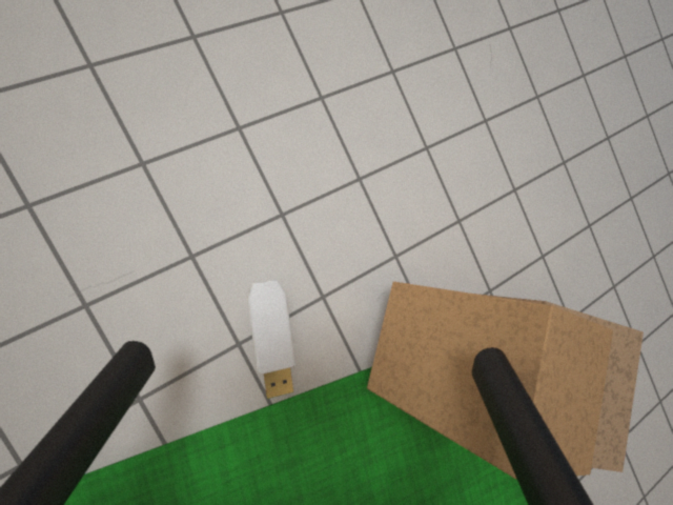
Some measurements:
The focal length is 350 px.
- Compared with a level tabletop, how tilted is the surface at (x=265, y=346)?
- Approx. 0 deg
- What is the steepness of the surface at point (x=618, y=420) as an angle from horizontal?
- Approx. 0 deg
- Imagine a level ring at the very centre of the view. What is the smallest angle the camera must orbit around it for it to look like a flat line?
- Approx. 73 deg
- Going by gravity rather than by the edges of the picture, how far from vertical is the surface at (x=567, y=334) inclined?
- Approx. 75 deg
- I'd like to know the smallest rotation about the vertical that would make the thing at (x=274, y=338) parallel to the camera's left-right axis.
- Approx. 82 deg
